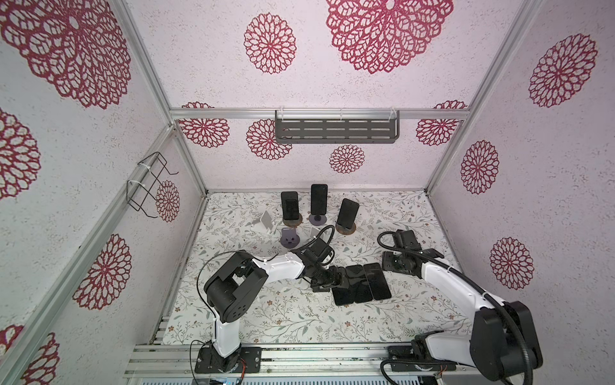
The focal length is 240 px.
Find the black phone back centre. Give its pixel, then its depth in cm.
(319, 192), 101.5 cm
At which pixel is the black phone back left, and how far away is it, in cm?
(290, 200), 112.9 cm
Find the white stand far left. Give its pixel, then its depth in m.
(266, 219), 1.034 m
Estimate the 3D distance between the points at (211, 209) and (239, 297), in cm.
77.6
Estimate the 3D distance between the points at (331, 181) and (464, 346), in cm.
89.5
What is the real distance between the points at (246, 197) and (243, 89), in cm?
50.6
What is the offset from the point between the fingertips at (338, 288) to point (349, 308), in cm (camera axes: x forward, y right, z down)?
-1.2, 3.8, 6.9
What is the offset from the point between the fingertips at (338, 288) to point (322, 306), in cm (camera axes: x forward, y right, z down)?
-1.5, -6.0, 6.3
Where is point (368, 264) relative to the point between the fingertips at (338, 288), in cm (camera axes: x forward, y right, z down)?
9.4, 13.4, -6.6
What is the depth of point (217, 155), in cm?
111.9
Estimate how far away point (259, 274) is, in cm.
49.9
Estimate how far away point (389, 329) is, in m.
0.818
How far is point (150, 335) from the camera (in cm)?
85.2
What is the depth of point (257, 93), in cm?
90.1
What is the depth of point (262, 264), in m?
0.538
